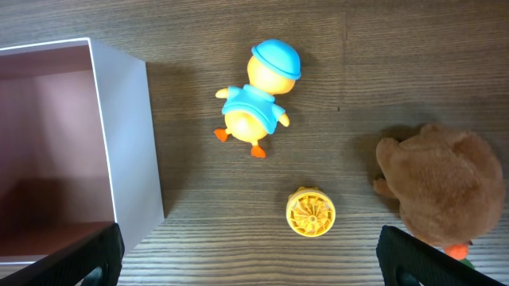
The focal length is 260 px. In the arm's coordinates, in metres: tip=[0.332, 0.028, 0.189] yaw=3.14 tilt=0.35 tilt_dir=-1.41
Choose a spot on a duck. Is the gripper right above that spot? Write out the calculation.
Duck: at (253, 114)
Where the gripper would land: (263, 158)
Offset right in the picture ~ -0.009 m
Offset up in the picture ~ 0.048 m
Picture right, in the arm's axes = (cos(yaw), sin(yaw)) = (cos(3.14), sin(3.14)) = (-1.000, 0.002)
Picture up, in the arm's axes = (-sin(yaw), cos(yaw)) = (-0.002, -1.000)
Move = offset right * picture right + offset up * picture up = -0.009 * (-1.000, 0.002) + 0.048 * (-0.002, -1.000) = (0.009, -0.048) m
Goal = tip + move = (0.332, 0.028) + (0.009, -0.048) = (0.341, -0.020) m
Distance to move = sqrt(0.009**2 + (-0.048)**2) = 0.049 m
Lined up (within 0.02 m)? 0.049 >= 0.02, so no
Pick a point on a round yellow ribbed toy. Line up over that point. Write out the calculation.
Round yellow ribbed toy: at (310, 206)
Where the gripper would land: (263, 158)
Offset right in the picture ~ 0.050 m
Offset up in the picture ~ -0.046 m
Picture right, in the arm's axes = (cos(yaw), sin(yaw)) = (cos(3.14), sin(3.14)) = (-1.000, 0.002)
Picture up, in the arm's axes = (-sin(yaw), cos(yaw)) = (-0.002, -1.000)
Move = offset right * picture right + offset up * picture up = 0.050 * (-1.000, 0.002) + (-0.046) * (-0.002, -1.000) = (-0.050, 0.046) m
Goal = tip + move = (0.332, 0.028) + (-0.050, 0.046) = (0.282, 0.074) m
Distance to move = sqrt((-0.050)**2 + 0.046**2) = 0.068 m
Lined up before moving (within 0.02 m)? 0.068 >= 0.02, so no
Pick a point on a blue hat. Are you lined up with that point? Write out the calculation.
Blue hat: at (274, 52)
Where the gripper would land: (263, 158)
Offset right in the picture ~ 0.011 m
Offset up in the picture ~ 0.106 m
Picture right, in the arm's axes = (cos(yaw), sin(yaw)) = (cos(3.14), sin(3.14)) = (-1.000, 0.002)
Picture up, in the arm's axes = (-sin(yaw), cos(yaw)) = (-0.002, -1.000)
Move = offset right * picture right + offset up * picture up = 0.011 * (-1.000, 0.002) + 0.106 * (-0.002, -1.000) = (-0.011, -0.106) m
Goal = tip + move = (0.332, 0.028) + (-0.011, -0.106) = (0.321, -0.078) m
Distance to move = sqrt((-0.011)**2 + (-0.106)**2) = 0.107 m
Lined up (within 0.02 m)? 0.107 >= 0.02, so no
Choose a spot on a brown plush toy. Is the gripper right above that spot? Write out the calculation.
Brown plush toy: at (441, 167)
Where the gripper would land: (263, 158)
Offset right in the picture ~ 0.143 m
Offset up in the picture ~ 0.007 m, after correcting for the viewing angle (in raw pixels, the point is below the landing spot)
Picture right, in the arm's axes = (cos(yaw), sin(yaw)) = (cos(3.14), sin(3.14)) = (-1.000, 0.002)
Picture up, in the arm's axes = (-sin(yaw), cos(yaw)) = (-0.002, -1.000)
Move = offset right * picture right + offset up * picture up = 0.143 * (-1.000, 0.002) + 0.007 * (-0.002, -1.000) = (-0.143, -0.007) m
Goal = tip + move = (0.332, 0.028) + (-0.143, -0.007) = (0.189, 0.021) m
Distance to move = sqrt((-0.143)**2 + (-0.007)**2) = 0.143 m
Lined up (within 0.02 m)? 0.143 >= 0.02, so no
